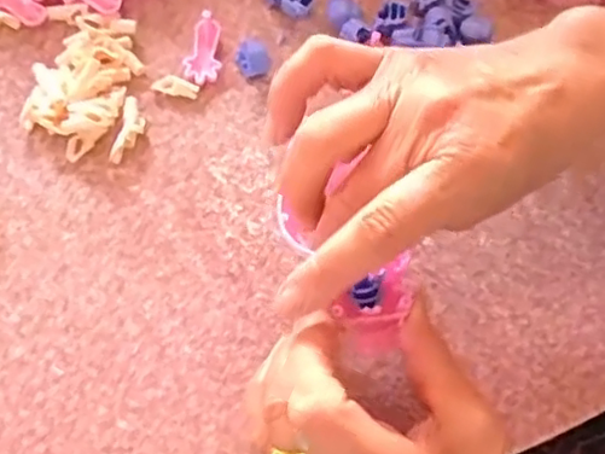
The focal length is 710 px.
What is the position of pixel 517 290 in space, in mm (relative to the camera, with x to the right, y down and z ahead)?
(104, 31, 343)

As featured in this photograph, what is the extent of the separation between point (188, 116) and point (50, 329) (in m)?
0.129

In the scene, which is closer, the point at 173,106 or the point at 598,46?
the point at 598,46

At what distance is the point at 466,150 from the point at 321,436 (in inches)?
4.13

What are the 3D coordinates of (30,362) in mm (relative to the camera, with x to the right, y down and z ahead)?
(-123, 62, 326)

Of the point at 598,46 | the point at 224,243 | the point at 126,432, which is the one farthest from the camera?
the point at 224,243

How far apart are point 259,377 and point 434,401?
2.76 inches

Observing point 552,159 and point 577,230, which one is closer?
point 552,159

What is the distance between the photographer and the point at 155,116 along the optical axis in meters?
0.380

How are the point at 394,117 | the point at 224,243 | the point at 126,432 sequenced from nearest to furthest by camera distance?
the point at 394,117, the point at 126,432, the point at 224,243

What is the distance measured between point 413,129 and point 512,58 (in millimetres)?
61

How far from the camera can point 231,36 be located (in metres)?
0.403

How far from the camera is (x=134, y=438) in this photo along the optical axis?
0.312 meters

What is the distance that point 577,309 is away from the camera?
33.9cm

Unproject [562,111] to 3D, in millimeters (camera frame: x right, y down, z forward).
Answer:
(97, -43, 265)

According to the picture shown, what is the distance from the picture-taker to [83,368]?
0.324m

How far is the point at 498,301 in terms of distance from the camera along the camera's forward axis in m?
0.337

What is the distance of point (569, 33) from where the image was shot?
28.3cm

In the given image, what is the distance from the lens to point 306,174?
25.1 centimetres

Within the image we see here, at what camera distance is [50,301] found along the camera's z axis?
338 mm

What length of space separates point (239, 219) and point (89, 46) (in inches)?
5.05

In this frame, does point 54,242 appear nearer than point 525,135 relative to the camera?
No
